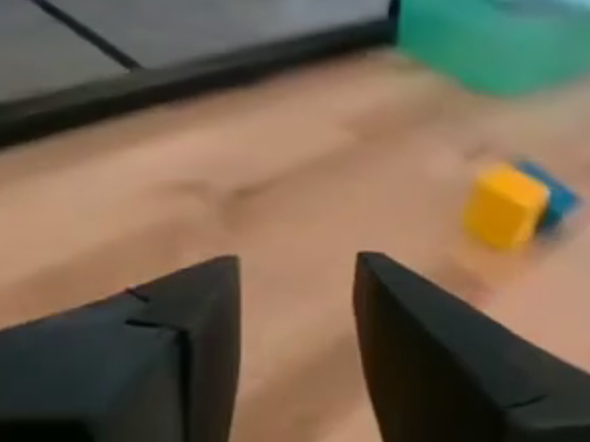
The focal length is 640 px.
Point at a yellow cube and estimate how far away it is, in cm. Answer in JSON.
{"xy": [510, 198], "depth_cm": 32.1}
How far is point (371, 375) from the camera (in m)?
0.094
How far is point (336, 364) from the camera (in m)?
0.255
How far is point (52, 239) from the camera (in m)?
0.295
